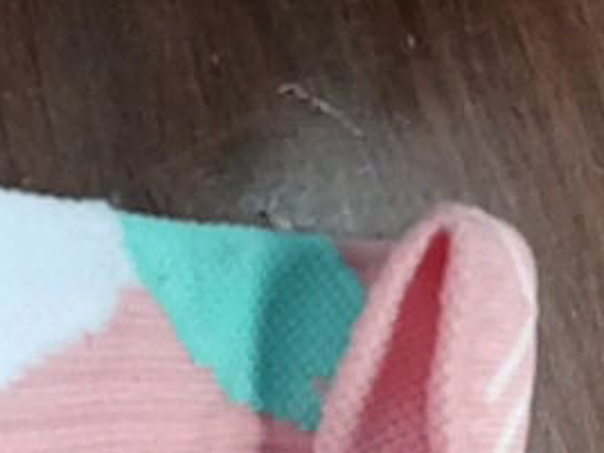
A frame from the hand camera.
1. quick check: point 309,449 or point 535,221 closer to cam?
point 309,449
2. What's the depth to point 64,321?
approximately 8.3 cm
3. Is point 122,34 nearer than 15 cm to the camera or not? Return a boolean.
true
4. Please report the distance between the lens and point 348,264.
approximately 10.0 cm
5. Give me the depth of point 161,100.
approximately 10.0 cm
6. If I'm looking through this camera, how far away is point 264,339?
approximately 9.3 cm
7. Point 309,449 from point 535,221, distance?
approximately 5.5 cm
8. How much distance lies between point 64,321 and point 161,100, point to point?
approximately 3.3 cm
